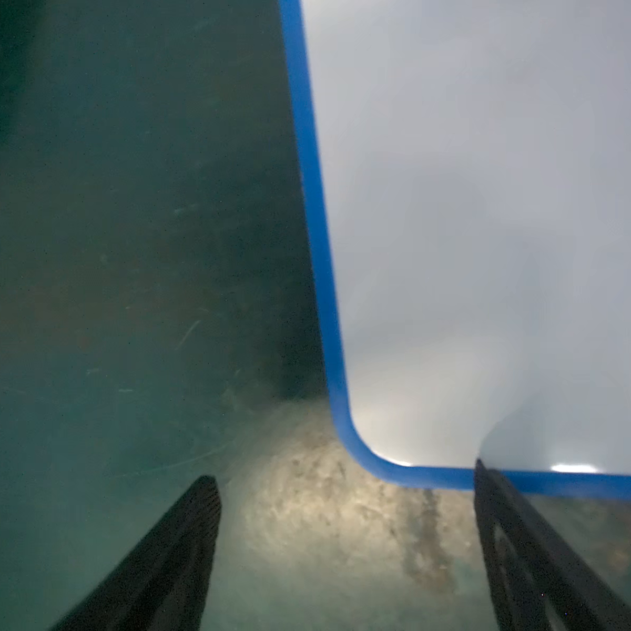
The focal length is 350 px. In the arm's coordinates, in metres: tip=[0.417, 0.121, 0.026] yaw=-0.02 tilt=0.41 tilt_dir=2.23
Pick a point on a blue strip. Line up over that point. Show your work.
Blue strip: at (609, 489)
Going straight down, the gripper lands at: (353, 462)
Gap right in the picture ≈ 0.070 m
Gap up in the picture ≈ 0.003 m
Picture right, in the arm's axes = (cos(yaw), sin(yaw)) = (cos(-0.02), sin(-0.02)) = (1.000, -0.020)
Picture up, in the arm's axes = (-sin(yaw), cos(yaw)) = (0.020, 1.000)
Move = gap right × picture right + gap up × picture up = 0.070 × (1.000, -0.020) + 0.003 × (0.020, 1.000) = (0.070, 0.002) m
New position = tip + move = (0.417, 0.121) + (0.070, 0.002) = (0.487, 0.123) m
Distance to move = √(0.070² + 0.002²) = 0.070 m
Lined up before moving (within 0.02 m)? 0.070 ≥ 0.02, so no
